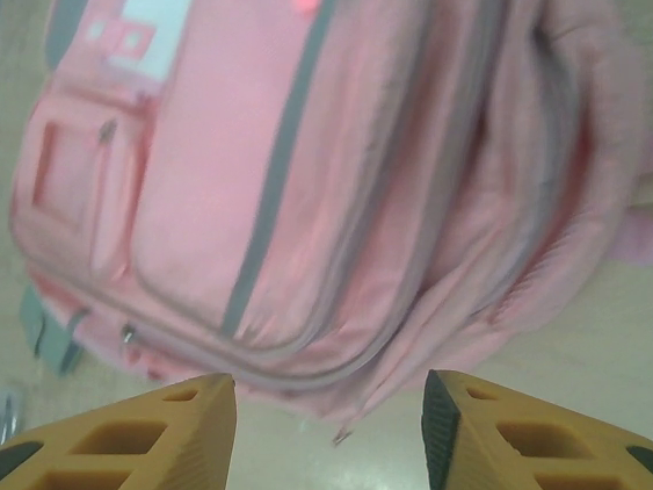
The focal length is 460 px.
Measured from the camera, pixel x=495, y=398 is 0.079m away.
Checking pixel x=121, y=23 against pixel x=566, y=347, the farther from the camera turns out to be pixel x=121, y=23.
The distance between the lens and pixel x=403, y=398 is 0.270m.
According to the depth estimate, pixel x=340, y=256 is 0.206m from the camera.
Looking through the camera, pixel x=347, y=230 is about 0.203m away.
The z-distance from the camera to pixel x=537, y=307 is 0.193m.
